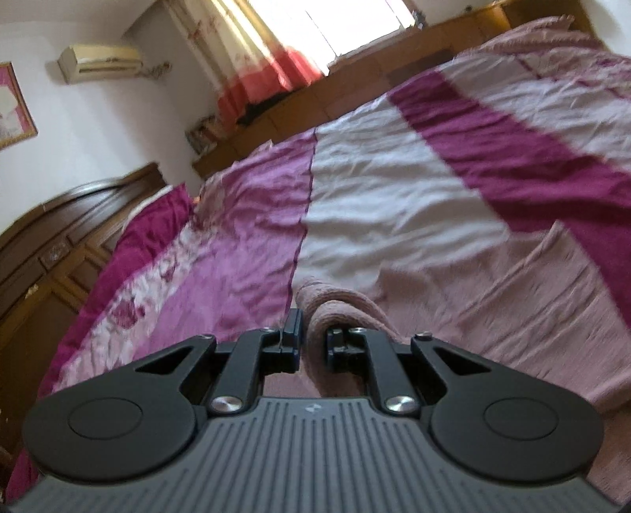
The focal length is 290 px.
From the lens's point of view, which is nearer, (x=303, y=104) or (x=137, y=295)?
(x=137, y=295)

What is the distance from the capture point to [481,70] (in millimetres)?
607

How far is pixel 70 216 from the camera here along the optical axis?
3.623 ft

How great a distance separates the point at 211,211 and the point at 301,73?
1555 millimetres

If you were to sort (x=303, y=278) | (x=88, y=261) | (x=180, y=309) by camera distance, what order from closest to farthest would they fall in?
(x=303, y=278), (x=180, y=309), (x=88, y=261)

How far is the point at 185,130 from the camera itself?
246.0 cm

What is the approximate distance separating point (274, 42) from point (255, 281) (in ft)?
7.52

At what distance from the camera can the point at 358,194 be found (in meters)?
0.55

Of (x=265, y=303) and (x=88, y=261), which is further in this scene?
(x=88, y=261)

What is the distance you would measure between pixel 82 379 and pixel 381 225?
0.77 metres

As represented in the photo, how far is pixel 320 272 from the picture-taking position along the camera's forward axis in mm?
413

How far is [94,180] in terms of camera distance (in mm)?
1356

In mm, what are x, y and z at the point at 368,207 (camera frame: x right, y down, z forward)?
(89, -64, 479)

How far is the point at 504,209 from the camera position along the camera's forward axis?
0.28 metres

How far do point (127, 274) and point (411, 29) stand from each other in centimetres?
256.1

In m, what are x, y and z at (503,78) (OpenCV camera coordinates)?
(0.494, -0.439, 0.557)

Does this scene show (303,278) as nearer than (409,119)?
Yes

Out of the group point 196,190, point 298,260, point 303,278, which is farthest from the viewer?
point 196,190

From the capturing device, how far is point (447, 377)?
62 mm

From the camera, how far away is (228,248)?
0.76 m

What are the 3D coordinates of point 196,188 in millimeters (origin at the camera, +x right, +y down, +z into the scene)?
(-1001, -491, 2328)

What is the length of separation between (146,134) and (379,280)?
2342 millimetres

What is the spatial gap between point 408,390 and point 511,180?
0.36 m
